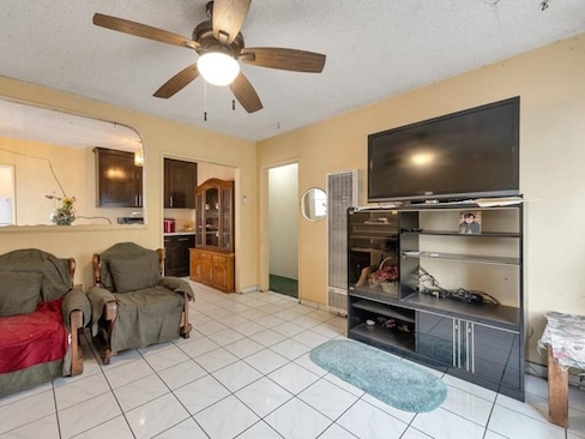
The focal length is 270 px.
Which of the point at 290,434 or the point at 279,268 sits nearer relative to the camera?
the point at 290,434

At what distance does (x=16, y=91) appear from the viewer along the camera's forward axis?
7.48ft

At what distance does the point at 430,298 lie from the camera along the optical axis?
2.65 metres

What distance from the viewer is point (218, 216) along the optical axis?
4675mm

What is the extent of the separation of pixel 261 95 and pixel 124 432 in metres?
3.08

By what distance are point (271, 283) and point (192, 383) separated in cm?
323

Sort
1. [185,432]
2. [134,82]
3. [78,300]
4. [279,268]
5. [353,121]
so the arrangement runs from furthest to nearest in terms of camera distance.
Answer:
[279,268], [353,121], [134,82], [78,300], [185,432]

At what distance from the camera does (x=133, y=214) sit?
3160 millimetres

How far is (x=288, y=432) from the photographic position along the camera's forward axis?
162 centimetres

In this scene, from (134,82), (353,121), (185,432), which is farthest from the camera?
(353,121)

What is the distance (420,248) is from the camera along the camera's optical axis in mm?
2922

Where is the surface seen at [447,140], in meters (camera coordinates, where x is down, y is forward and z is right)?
(-0.70, 2.53, 1.34)

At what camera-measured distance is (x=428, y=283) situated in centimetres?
286

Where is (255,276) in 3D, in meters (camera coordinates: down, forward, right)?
(1.01, 4.65, -0.69)

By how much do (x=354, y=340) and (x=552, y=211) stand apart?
1996 mm

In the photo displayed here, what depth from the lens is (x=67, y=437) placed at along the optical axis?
1424 mm

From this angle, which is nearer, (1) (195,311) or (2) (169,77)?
(2) (169,77)

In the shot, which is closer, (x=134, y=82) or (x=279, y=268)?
(x=134, y=82)

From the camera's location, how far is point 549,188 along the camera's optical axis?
2.33 metres

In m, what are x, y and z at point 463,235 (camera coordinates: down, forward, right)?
(0.14, 2.42, 1.41)

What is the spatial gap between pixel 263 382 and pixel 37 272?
2277 millimetres

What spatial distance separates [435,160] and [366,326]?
182 cm

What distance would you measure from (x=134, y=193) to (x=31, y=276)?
1.38m
